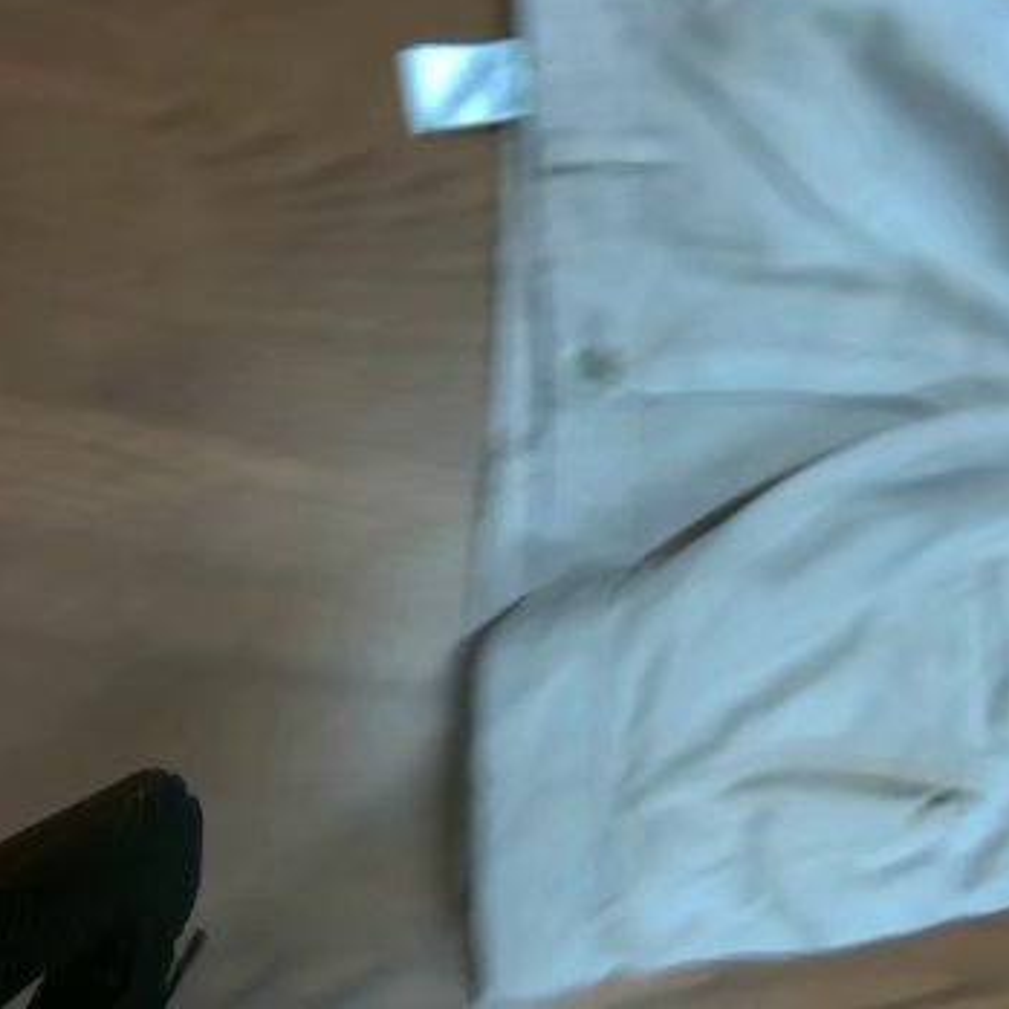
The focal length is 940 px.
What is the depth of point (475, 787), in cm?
32.3
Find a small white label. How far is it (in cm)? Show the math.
Location: (466, 85)
Edge pixels: (401, 91), (522, 82)
Apparent size = sqrt((522 - 401)^2 + (91 - 82)^2) = 121 px
Actual size ≈ 4.8 cm
Depth = focal length * actual size / apparent size = 940 * 4.8 / 121 = 37.3 cm
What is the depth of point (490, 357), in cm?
35.5
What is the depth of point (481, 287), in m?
0.360
